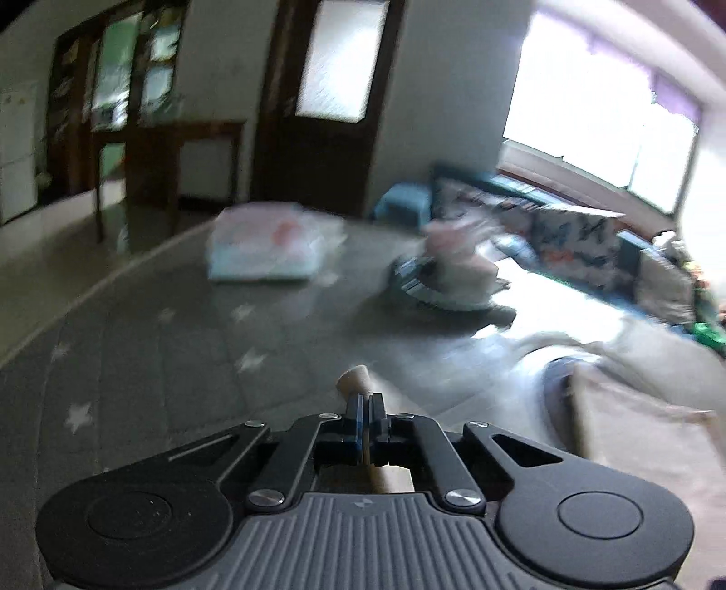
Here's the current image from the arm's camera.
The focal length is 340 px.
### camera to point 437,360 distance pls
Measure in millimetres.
301

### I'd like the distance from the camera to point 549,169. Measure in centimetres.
217.3

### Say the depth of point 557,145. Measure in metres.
2.197

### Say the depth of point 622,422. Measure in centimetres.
26.4

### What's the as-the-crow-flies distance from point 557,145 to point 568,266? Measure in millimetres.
1305

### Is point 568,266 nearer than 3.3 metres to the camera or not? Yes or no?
yes

